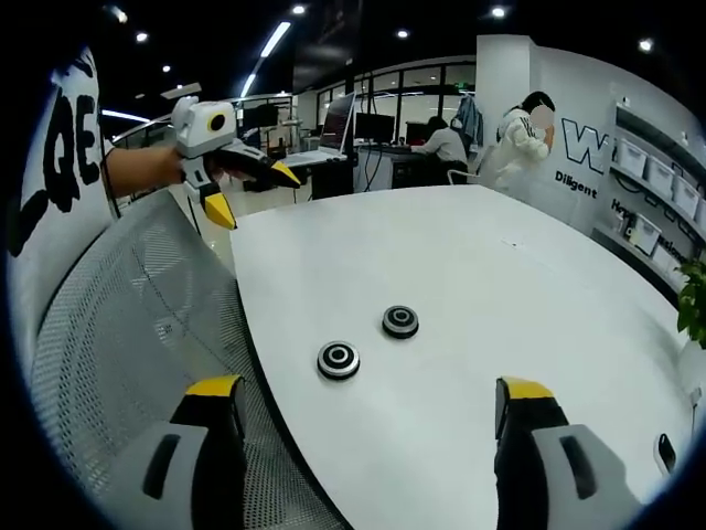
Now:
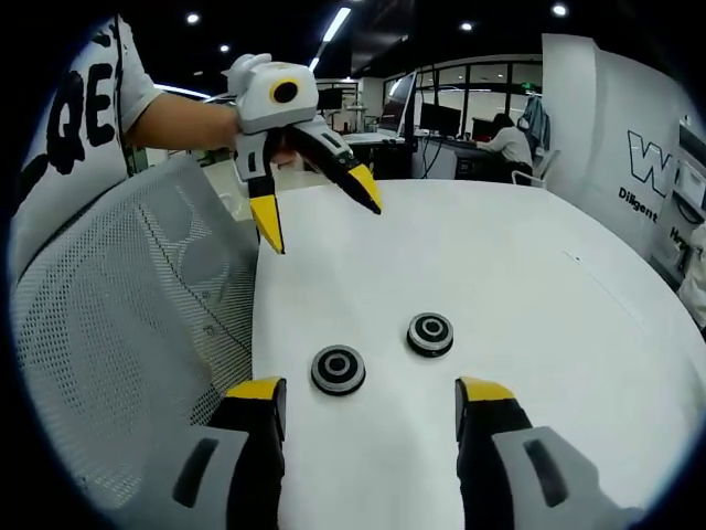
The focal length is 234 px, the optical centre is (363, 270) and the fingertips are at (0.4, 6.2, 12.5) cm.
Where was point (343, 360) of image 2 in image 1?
[342, 351]
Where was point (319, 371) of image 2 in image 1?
[325, 362]
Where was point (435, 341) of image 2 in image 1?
[405, 326]
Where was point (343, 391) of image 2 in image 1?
[345, 375]
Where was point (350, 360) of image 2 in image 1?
[347, 350]
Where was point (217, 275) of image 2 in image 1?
[204, 298]
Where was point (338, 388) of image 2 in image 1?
[341, 372]
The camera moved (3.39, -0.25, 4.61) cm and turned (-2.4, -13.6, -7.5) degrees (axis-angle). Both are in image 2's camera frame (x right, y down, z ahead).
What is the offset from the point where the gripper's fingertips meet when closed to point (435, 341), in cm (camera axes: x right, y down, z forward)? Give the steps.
Match in image 1: (405, 326)
Lens distortion: too large to triangulate
Depth by eye ≈ 18.9 cm
Right of the camera ≈ 6.2 cm
Down from the camera ≈ 6.2 cm
From the fingertips = (right, down, depth) − fingertips = (6.2, 6.2, 18.9) − (0.4, 6.2, 12.5) = (5.8, 0.0, 6.4) cm
Is that point where the fingertips would close? no
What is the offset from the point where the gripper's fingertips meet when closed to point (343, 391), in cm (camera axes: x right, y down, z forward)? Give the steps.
Match in image 1: (345, 375)
Lens distortion: small
Corrected for the turn = (345, 375) rotated by (2.4, 13.6, 7.5) degrees = (388, 364)
Shift in x = 388 − 343 = 45 px
Pixels from centre = 388 − 363 = 25 px
Depth = (focal length × move right − pixels from centre × move ahead) ÷ shift = (234 × 3.39 − 25 × 4.61) ÷ 45 = (793.26 − 115.25) ÷ 45 = 678.01 ÷ 45 = 15.1 cm
Right of the camera ≈ -1.5 cm
Down from the camera ≈ 8.7 cm
From the fingertips = (right, down, depth) − fingertips = (-1.5, 8.7, 15.1) − (0.4, 6.2, 12.5) = (-1.9, 2.5, 2.6) cm
Is that point where the fingertips would close? no
